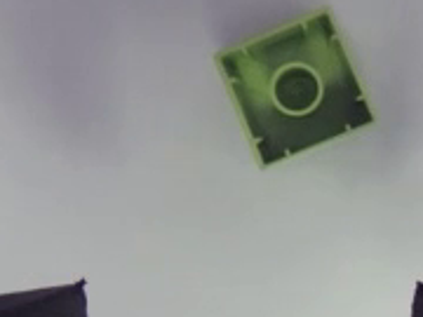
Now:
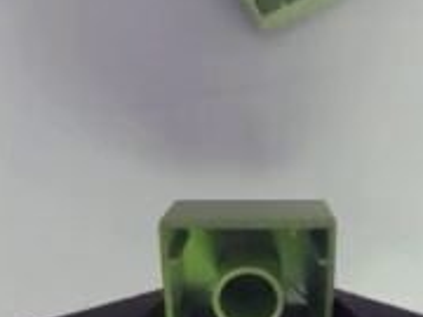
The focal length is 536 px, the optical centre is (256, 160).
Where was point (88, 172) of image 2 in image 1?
[61, 69]
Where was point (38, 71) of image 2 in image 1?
out of view
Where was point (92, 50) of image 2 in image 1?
out of view
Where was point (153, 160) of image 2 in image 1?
[124, 51]
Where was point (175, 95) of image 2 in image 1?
out of view
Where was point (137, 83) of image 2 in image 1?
out of view
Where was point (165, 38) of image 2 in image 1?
out of view
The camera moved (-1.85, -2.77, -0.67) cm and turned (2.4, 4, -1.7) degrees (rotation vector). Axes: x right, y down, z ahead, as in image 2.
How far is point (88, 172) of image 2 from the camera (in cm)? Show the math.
Same point in image 1: (61, 69)
Lens distortion: too large to triangulate
Estimated depth ≈ 16.0 cm
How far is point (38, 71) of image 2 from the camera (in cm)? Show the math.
Same point in image 1: out of view, so can't triangulate
Estimated depth ≈ 16.1 cm
